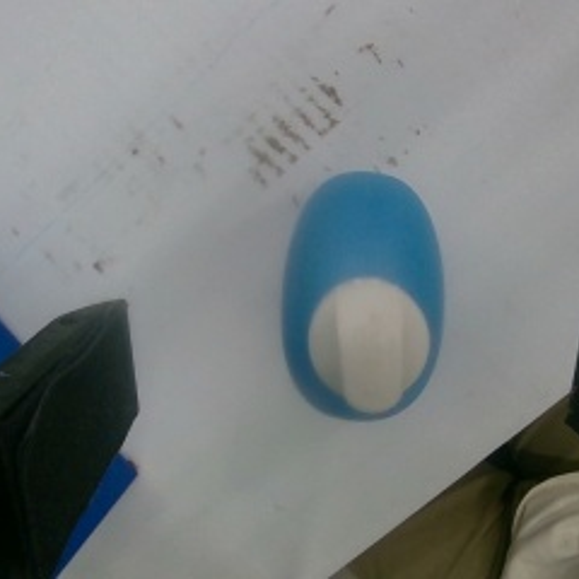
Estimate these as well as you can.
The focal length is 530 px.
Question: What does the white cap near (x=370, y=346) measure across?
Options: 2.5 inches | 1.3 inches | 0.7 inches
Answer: 1.3 inches

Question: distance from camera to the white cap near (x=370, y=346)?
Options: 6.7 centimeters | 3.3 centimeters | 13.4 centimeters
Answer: 13.4 centimeters

